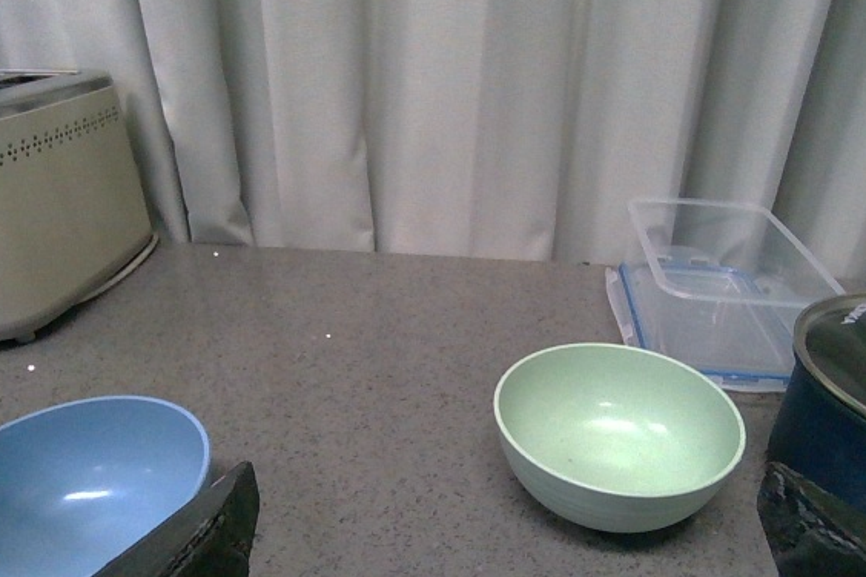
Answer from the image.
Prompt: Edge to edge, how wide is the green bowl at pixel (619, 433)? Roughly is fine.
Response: Approximately 13 cm

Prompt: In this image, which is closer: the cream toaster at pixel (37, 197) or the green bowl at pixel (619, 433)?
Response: The green bowl

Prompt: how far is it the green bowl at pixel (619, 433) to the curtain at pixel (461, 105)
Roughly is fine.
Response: Approximately 36 cm

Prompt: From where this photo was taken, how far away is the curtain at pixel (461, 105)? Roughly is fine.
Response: Approximately 59 cm

